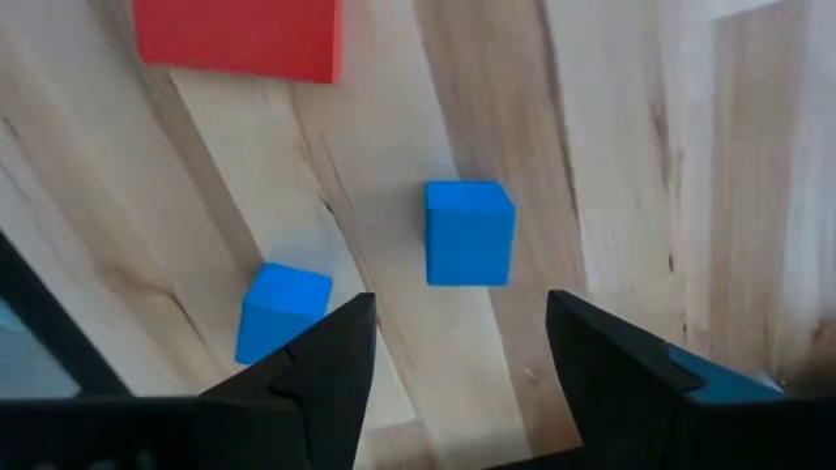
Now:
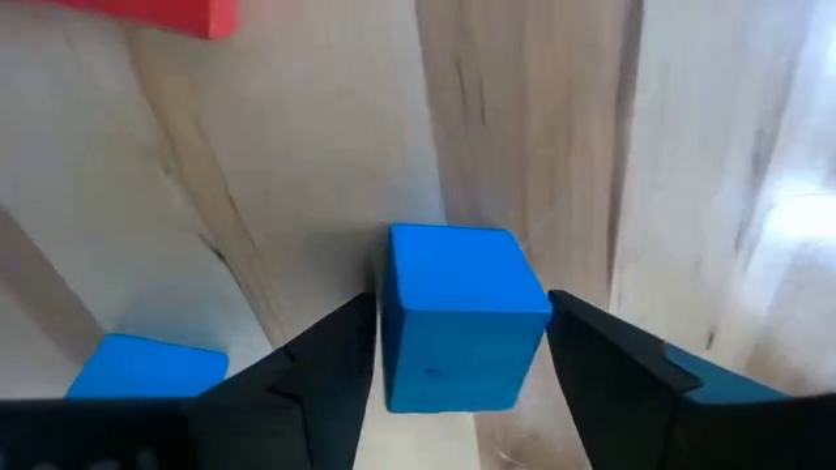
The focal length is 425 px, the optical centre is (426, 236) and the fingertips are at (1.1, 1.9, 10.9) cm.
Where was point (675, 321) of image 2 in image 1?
[637, 246]
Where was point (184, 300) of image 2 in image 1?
[309, 239]
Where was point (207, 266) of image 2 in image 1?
[322, 216]
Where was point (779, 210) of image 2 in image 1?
[688, 158]
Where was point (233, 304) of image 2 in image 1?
[336, 241]
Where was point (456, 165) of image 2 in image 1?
[460, 139]
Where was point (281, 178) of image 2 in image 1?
[364, 157]
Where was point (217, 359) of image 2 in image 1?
[327, 279]
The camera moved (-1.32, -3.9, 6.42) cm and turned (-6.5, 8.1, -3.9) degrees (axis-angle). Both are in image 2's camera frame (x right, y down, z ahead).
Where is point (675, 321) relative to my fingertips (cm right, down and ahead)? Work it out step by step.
Match in image 1: (637, 246)
Lens distortion: small
Without the rotation = (637, 246) rotated by (6.5, -8.1, 3.9) degrees = (567, 210)
Disparity in y = 210 - 321 = -111 px
Pixels from centre = 210 - 236 = -26 px
Depth = (focal length × move down - pixels from centre × move ahead) / disparity = (425 × (-3.9) - (-26) × 6.42) / (-111) = (-1657.5 - (-166.92)) / (-111) = -1490.58 / (-111) = 13.4 cm
Right of the camera = (x - centre x) × depth / focal length = (675 - 426) × 13.4 / 425 = 7.9 cm
Down from the camera = (y - centre y) × depth / focal length = (321 - 236) × 13.4 / 425 = 2.7 cm
From the fingertips = (right, down, depth) - fingertips = (7.9, 2.7, 13.4) - (1.1, 1.9, 10.9) = (6.8, 0.8, 2.5) cm
Between the fingers? no
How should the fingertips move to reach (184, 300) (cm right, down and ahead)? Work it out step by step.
Match in image 1: (309, 239)
Lens distortion: small
Without the rotation = (309, 239) rotated by (6.5, -8.1, 3.9) degrees = (242, 179)
Disparity in y = 179 - 300 = -121 px
Pixels from centre = 179 - 236 = -57 px
Depth = (focal length × move down - pixels from centre × move ahead) / disparity = (425 × (-3.9) - (-57) × 6.42) / (-121) = (-1657.5 - (-365.94)) / (-121) = -1291.56 / (-121) = 10.7 cm
Right of the camera = (x - centre x) × depth / focal length = (184 - 426) × 10.7 / 425 = -6.1 cm
Down from the camera = (y - centre y) × depth / focal length = (300 - 236) × 10.7 / 425 = 1.6 cm
From the fingertips = (right, down, depth) - fingertips = (-6.1, 1.6, 10.7) - (1.1, 1.9, 10.9) = (-7.2, -0.3, -0.2) cm
Between the fingers? no
